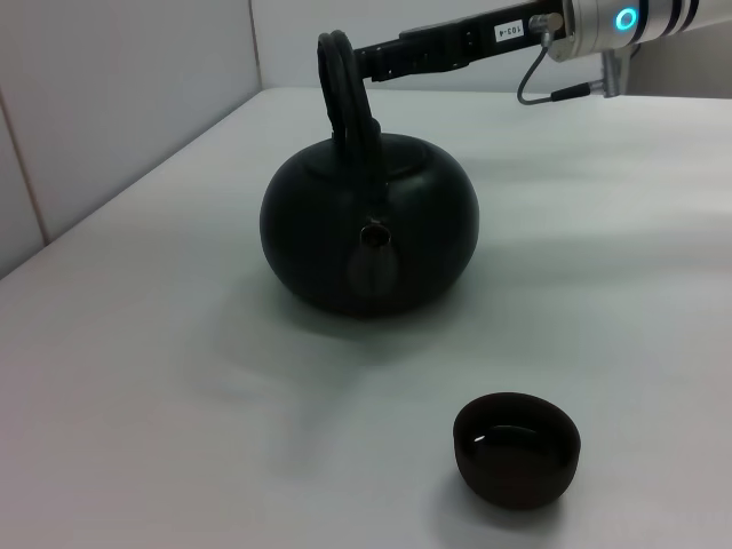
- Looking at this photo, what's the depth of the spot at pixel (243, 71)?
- 0.806 meters
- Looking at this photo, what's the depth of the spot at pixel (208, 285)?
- 0.465 meters
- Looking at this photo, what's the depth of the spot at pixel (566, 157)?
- 0.610 meters
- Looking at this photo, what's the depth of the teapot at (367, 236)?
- 0.362 meters
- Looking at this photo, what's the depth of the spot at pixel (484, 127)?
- 0.689 meters
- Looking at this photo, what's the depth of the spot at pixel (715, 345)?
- 0.377 meters
